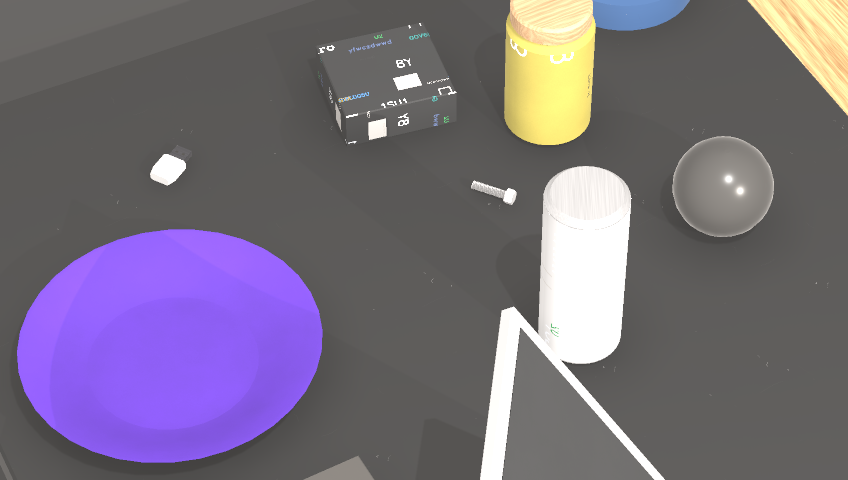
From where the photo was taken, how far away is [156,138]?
5.523ft

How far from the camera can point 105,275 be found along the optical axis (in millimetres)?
1576

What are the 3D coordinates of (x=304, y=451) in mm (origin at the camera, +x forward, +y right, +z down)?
(1497, -74, 131)

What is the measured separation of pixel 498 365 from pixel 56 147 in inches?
19.90

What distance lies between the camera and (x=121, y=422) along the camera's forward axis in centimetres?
150.7

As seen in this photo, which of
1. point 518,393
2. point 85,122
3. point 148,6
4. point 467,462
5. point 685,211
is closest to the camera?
point 518,393

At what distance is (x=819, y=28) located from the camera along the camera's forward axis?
3.135 meters

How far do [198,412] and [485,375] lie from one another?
18.3cm

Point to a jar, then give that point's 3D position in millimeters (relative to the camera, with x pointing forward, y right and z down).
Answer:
(549, 69), at (1614, 84, -114)

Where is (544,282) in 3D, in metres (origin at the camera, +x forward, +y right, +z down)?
(1.504, 0.075, 0.026)

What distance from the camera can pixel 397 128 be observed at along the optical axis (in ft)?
5.504

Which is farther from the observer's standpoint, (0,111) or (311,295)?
(0,111)

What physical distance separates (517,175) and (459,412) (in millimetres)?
211

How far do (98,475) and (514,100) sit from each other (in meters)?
0.392

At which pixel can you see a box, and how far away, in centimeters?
[385, 84], 167.6 centimeters

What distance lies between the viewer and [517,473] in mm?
1260

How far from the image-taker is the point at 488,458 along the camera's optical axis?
1247 millimetres

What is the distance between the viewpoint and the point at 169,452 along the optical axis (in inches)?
58.01

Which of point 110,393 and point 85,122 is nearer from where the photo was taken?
point 110,393
